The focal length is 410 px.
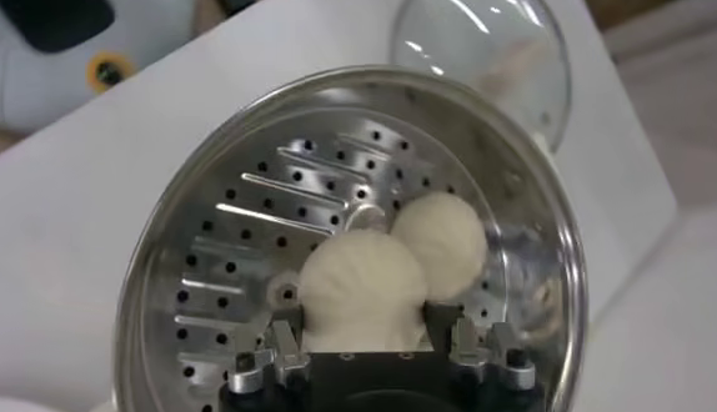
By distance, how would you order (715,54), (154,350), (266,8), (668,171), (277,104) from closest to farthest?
(277,104) → (154,350) → (266,8) → (668,171) → (715,54)

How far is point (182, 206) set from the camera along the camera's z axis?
0.829 ft

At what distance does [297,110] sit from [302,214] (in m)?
0.071

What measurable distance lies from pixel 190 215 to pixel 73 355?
0.717ft

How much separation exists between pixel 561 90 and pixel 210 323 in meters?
0.568

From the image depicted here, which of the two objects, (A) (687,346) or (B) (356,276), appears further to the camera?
(A) (687,346)

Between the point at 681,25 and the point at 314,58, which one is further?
the point at 681,25

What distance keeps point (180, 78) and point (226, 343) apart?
0.891ft

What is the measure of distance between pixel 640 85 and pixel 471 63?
918 mm

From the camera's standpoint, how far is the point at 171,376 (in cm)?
24.9

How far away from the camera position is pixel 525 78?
0.524m

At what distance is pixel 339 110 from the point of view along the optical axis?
0.992ft

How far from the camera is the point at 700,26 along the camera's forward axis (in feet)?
3.503

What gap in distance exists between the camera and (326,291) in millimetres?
231

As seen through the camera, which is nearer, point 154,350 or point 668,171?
point 154,350

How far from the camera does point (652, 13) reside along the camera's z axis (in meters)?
1.140

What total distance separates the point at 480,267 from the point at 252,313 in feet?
0.537

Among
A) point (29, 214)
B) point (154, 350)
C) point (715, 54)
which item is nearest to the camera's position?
point (154, 350)

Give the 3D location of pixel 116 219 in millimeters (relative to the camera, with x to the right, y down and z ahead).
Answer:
(-223, 12, 372)

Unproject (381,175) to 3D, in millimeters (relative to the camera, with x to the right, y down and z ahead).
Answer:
(17, -23, 316)

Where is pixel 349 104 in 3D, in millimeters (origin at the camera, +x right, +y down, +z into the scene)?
(-7, -73, 299)

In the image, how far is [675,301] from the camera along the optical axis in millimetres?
579

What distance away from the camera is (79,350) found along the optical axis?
35.4 cm
